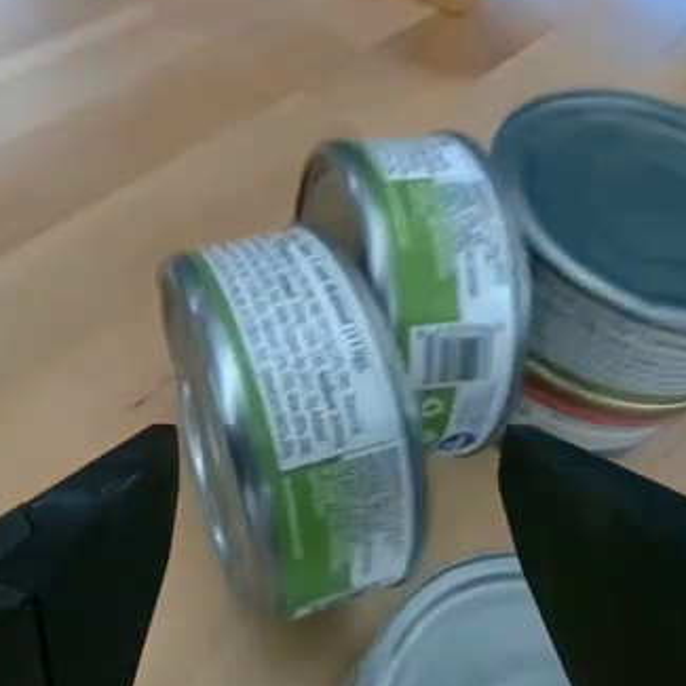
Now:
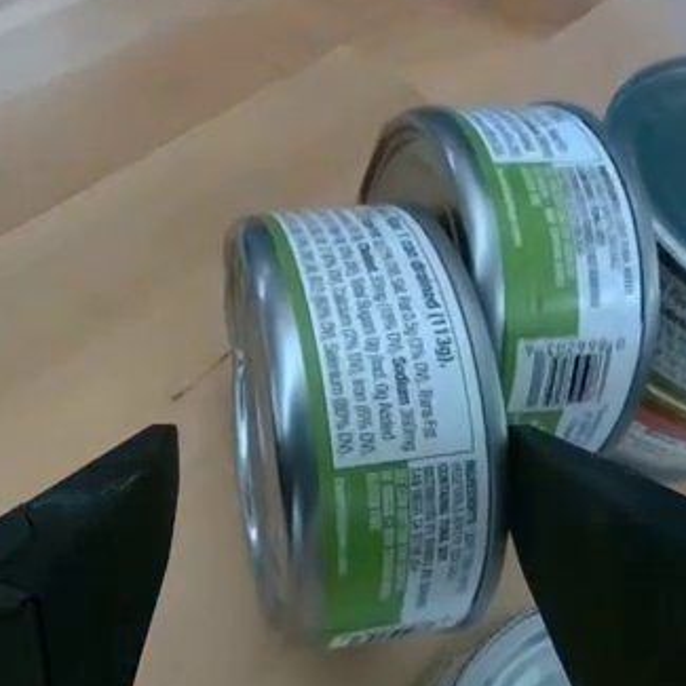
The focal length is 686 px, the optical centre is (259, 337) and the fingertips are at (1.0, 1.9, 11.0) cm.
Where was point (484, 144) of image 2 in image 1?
[380, 166]
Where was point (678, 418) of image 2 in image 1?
[577, 401]
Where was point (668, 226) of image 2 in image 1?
[544, 233]
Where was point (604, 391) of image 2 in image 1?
[491, 369]
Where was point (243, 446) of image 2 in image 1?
[198, 458]
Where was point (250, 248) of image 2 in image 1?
[182, 284]
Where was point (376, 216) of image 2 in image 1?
[290, 243]
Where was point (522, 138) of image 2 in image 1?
[412, 160]
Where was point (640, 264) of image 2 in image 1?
[510, 259]
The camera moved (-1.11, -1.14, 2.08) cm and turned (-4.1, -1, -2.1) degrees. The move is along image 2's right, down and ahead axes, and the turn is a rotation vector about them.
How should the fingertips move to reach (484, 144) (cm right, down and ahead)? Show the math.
In image 1: (380, 166)
Lens distortion: small
With the camera's turn undone = (380, 166) rotated by (4.1, 1, 2.1) degrees = (402, 117)
Shift in x = 402 - 484 = -82 px
Pixels from centre = 402 - 259 = 143 px
Depth = (focal length * move right - pixels from centre * move ahead) / shift = (686 * (-1.11) - 143 * 2.08) / (-82) = (-761.46 - 297.44) / (-82) = -1058.9 / (-82) = 12.9 cm
Right of the camera = (x - centre x) * depth / focal length = (484 - 259) * 12.9 / 686 = 4.2 cm
Down from the camera = (y - centre y) * depth / focal length = (144 - 337) * 12.9 / 686 = -3.6 cm
From the fingertips = (right, down, depth) - fingertips = (4.2, -3.6, 12.9) - (1.0, 1.9, 11.0) = (3.2, -5.5, 1.9) cm
Would closing now pinch that exact spot? no
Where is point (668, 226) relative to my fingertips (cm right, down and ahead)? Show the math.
In image 1: (544, 233)
Lens distortion: small
With the camera's turn undone = (544, 233) rotated by (4.1, 1, 2.1) degrees = (567, 192)
Shift in x = 567 - 668 = -101 px
Pixels from centre = 567 - 259 = 308 px
Depth = (focal length * move right - pixels from centre * move ahead) / shift = (686 * (-1.11) - 308 * 2.08) / (-101) = (-761.46 - 640.64) / (-101) = -1402.1 / (-101) = 13.9 cm
Right of the camera = (x - centre x) * depth / focal length = (668 - 259) * 13.9 / 686 = 8.3 cm
Down from the camera = (y - centre y) * depth / focal length = (226 - 337) * 13.9 / 686 = -2.2 cm
From the fingertips = (right, down, depth) - fingertips = (8.3, -2.2, 13.9) - (1.0, 1.9, 11.0) = (7.3, -4.1, 2.9) cm
Would closing now pinch that exact spot? no
